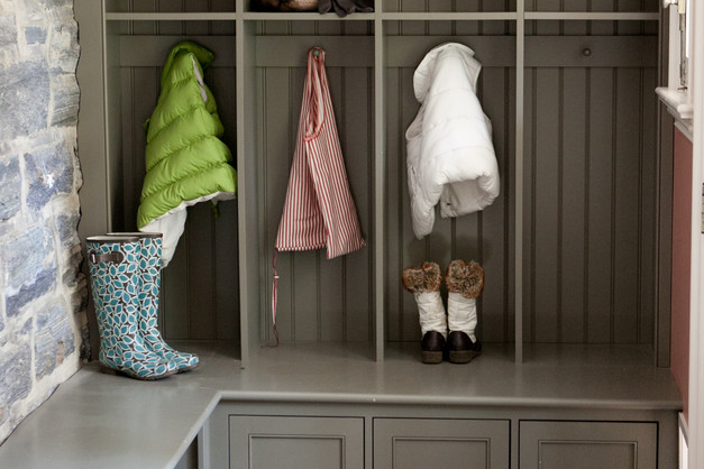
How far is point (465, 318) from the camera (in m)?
3.375
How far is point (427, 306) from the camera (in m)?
3.377
